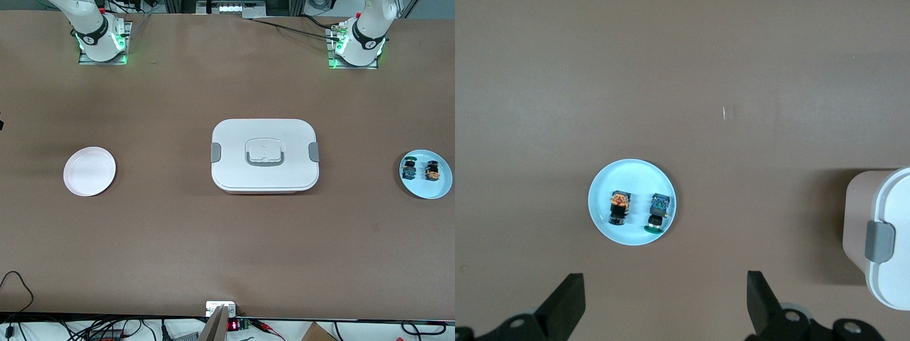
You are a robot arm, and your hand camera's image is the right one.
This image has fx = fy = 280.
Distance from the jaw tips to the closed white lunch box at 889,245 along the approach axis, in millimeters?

256 millimeters.

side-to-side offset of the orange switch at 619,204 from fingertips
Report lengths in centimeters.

Left by 12.3 centimeters.

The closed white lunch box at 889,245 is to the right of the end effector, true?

Yep.

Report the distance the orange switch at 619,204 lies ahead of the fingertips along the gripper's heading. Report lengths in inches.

15.5 inches.

